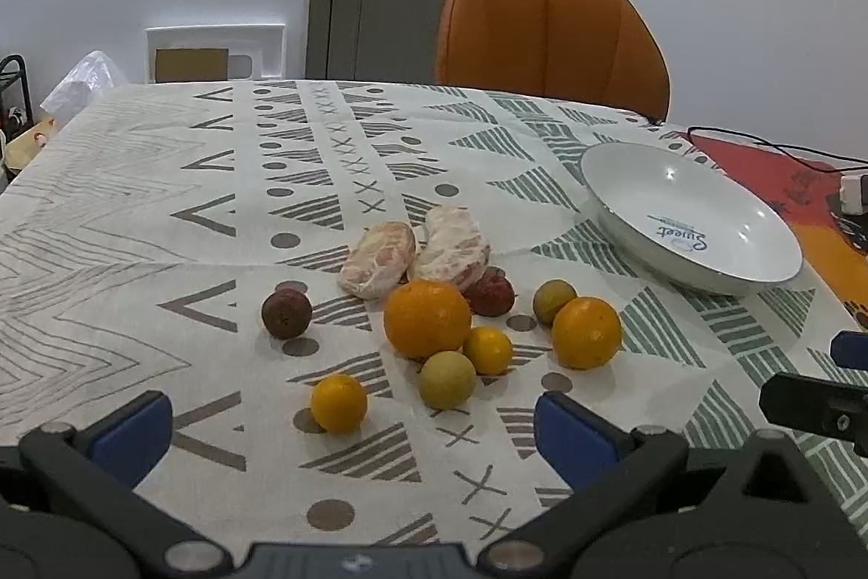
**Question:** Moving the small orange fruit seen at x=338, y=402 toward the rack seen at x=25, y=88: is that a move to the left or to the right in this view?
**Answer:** left

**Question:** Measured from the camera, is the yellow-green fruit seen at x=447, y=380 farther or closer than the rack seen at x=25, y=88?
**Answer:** closer

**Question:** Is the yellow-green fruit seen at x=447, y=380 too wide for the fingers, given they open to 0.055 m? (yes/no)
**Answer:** no

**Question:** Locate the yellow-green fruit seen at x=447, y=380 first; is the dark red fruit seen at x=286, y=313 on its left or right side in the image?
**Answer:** left

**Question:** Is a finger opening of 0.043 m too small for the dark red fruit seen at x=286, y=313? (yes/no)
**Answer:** no

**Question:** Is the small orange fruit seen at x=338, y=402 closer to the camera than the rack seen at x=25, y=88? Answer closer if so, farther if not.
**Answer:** closer

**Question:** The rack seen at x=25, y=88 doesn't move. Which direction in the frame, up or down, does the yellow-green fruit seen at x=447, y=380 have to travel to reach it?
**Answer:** up

